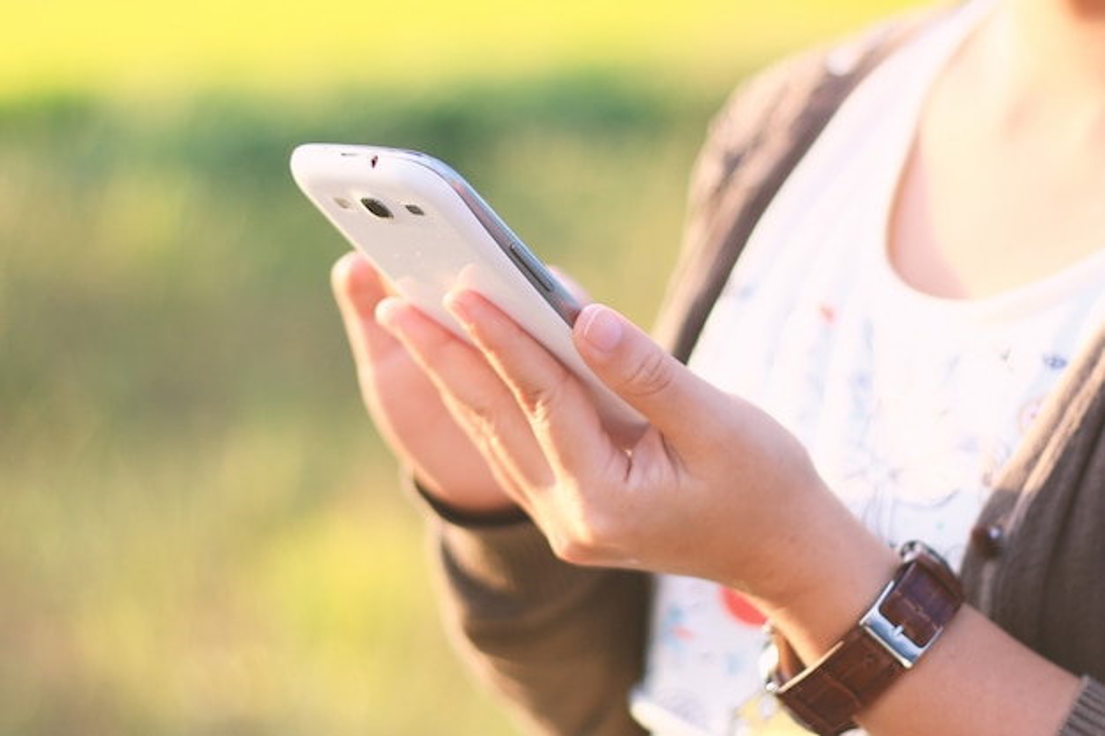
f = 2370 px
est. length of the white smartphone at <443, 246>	12.8 cm
